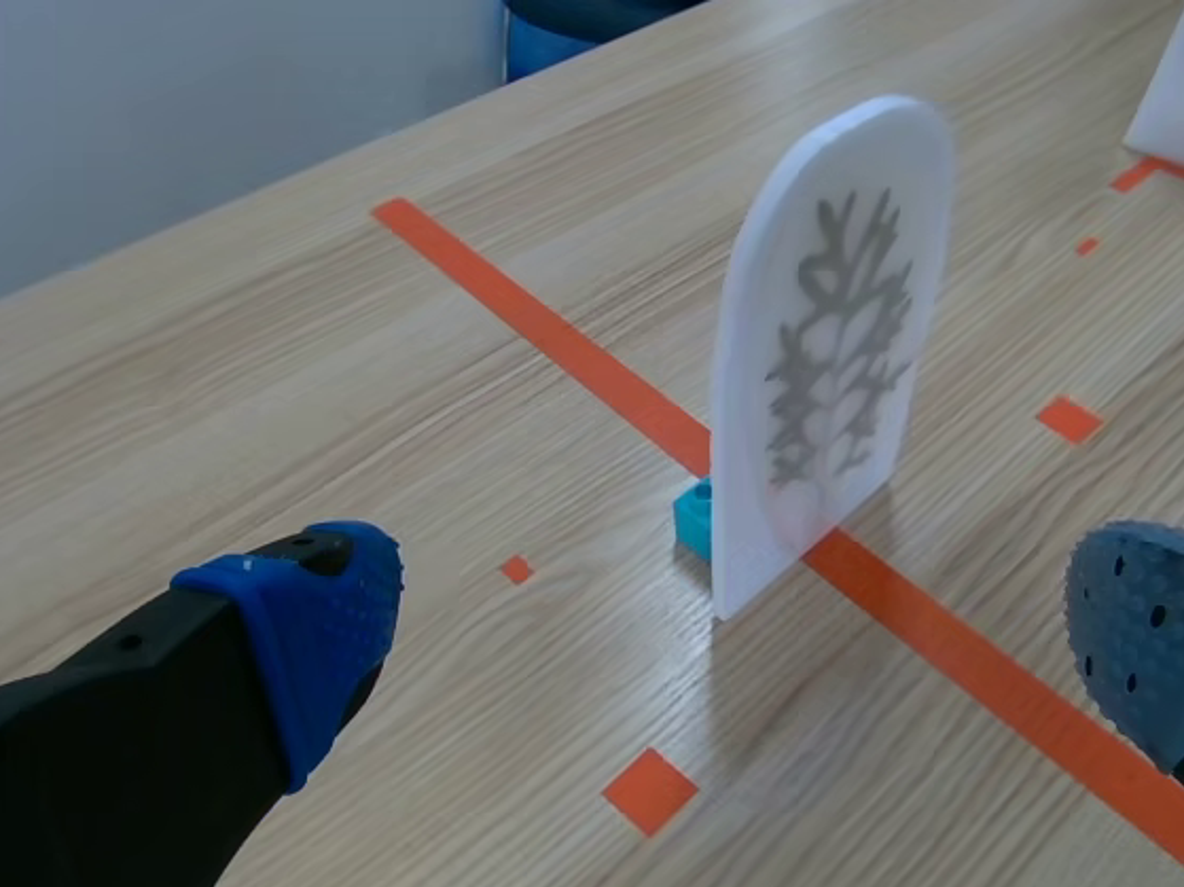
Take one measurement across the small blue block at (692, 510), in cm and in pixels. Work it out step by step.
Real span ≈ 2.4 cm
Edge pixels: (692, 485), (692, 553)
Apparent span = 553 - 485 = 68 px
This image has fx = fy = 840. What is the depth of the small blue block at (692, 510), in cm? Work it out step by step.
Depth = focal length × real span / apparent span = 840 × 2.4 / 68 = 29.6 cm
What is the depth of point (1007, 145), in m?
0.450
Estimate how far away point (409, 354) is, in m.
0.358
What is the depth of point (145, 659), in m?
0.073
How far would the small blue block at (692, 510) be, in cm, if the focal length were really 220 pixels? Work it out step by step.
Depth = focal length × real span / apparent span = 220 × 2.4 / 68 = 7.8 cm
